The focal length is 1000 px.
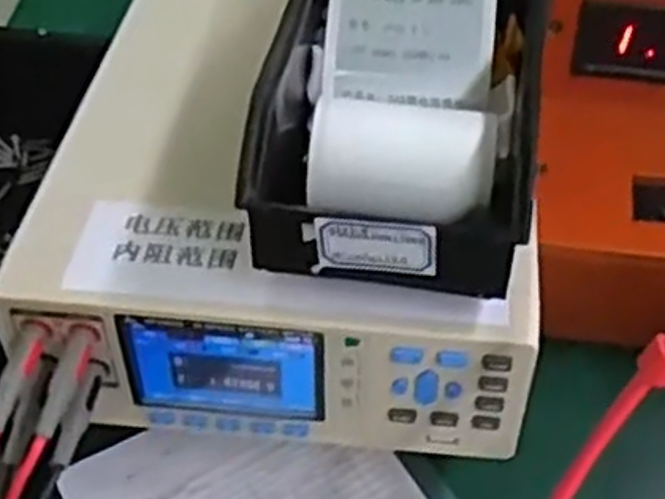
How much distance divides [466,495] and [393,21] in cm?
22.1

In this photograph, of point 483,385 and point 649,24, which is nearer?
point 483,385

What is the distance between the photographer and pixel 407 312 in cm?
38.1

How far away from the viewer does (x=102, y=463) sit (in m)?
0.48

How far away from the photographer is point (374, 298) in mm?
385

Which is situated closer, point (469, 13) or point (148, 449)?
point (469, 13)

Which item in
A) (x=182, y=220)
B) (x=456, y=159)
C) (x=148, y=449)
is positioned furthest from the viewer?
(x=148, y=449)

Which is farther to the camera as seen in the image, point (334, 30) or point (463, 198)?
point (334, 30)

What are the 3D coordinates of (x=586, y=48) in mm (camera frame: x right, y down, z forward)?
(130, -103, 506)

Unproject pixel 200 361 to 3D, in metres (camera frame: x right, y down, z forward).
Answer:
(-0.054, 0.046, 0.411)

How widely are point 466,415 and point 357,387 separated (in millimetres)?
47

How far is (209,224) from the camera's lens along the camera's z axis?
420 mm

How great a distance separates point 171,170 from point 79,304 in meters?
0.08

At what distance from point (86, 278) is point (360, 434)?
0.13 meters

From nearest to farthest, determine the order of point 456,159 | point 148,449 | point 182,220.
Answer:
point 456,159 → point 182,220 → point 148,449

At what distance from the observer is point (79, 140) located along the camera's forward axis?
1.529 ft

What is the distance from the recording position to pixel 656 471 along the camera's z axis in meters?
0.49

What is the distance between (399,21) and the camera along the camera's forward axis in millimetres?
426

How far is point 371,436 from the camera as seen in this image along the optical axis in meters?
0.43

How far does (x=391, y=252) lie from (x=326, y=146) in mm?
52

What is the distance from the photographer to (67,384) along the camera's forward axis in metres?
0.39

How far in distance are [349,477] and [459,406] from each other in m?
0.10

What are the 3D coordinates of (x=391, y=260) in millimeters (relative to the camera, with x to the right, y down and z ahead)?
(22, 4, 364)
